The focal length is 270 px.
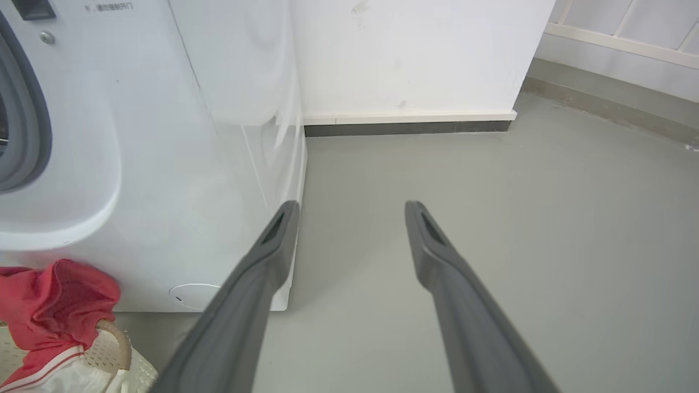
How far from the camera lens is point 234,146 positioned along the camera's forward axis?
254 mm

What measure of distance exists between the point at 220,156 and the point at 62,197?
215 millimetres

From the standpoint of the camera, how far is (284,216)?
9.9 centimetres

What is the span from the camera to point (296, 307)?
50.4cm

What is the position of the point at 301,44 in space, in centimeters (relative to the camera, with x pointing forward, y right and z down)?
(71.5, -12.3, -39.7)

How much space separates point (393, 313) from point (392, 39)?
2.165ft

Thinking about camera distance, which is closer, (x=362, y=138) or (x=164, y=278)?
(x=164, y=278)

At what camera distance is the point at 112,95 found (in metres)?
0.19

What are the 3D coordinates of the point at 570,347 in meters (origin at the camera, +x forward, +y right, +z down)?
(0.443, 0.384, 0.267)

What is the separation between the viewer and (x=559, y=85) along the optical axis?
1.05 metres

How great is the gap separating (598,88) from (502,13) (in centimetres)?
71.8

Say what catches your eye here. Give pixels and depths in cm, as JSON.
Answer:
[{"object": "white wall", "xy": [409, 54], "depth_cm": 72.9}]

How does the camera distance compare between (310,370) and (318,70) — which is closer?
(310,370)

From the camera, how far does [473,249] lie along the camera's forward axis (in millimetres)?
588

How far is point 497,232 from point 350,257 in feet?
1.14

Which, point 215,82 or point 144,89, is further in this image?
point 215,82

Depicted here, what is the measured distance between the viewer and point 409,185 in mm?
737

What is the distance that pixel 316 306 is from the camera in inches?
19.88
